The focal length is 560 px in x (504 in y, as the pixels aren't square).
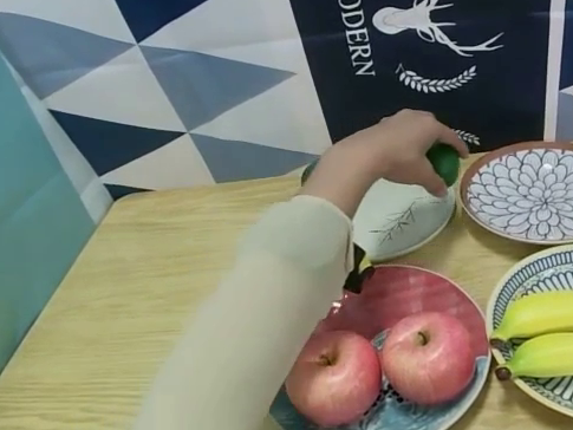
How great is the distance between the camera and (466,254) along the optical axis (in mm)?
622

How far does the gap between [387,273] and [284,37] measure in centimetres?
33.3

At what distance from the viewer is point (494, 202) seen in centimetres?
65.8

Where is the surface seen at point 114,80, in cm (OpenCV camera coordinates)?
(-20.7, -18.5, 74.3)

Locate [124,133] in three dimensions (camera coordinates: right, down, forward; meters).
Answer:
(-0.212, -0.123, 0.816)

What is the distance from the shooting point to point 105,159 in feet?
2.853

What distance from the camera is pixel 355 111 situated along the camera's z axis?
2.469 feet

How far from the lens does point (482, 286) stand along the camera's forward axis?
1.898 feet

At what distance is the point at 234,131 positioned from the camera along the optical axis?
798 mm

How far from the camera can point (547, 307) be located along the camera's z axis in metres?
0.493

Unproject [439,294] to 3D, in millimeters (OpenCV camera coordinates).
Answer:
(153, 91, 560)

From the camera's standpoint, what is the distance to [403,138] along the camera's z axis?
498 millimetres

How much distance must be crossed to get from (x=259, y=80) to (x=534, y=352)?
48.4cm

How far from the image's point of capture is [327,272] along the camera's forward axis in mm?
433
